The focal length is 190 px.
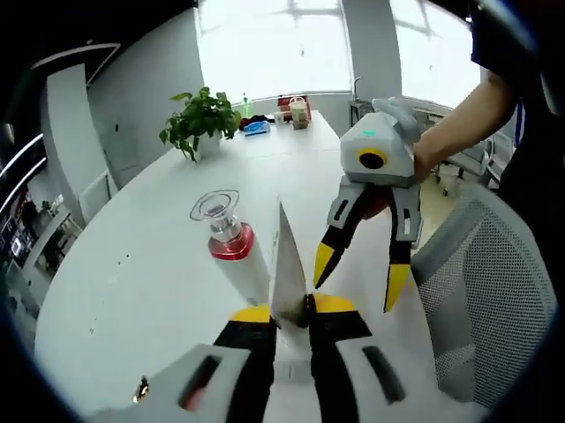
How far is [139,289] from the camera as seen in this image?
0.26 meters

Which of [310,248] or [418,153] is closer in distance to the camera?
[418,153]

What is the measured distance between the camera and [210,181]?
0.57m

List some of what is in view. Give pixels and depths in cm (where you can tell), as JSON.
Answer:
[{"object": "tube", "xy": [287, 273]}, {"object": "potted plant", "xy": [199, 115], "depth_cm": 63.5}, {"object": "mesh chair", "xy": [490, 291]}]

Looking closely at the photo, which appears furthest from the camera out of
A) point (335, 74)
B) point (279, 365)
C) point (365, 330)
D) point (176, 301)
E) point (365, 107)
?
point (335, 74)

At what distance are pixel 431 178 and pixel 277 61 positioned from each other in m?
2.40

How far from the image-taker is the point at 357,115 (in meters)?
1.85

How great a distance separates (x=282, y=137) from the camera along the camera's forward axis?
0.88 meters

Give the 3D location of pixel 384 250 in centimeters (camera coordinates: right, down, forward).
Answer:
(16.3, 6.5, 27.4)

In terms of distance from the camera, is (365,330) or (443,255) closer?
(365,330)

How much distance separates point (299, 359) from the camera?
168mm

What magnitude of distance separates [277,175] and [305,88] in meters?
1.93

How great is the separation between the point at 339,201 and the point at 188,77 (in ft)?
8.48

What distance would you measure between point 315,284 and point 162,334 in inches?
9.73

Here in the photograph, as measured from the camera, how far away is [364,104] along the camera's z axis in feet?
5.27

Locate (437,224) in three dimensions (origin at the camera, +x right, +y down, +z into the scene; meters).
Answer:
(1.381, 0.118, 1.284)

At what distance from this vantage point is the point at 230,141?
96.3 centimetres

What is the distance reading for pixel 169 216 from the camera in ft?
1.45
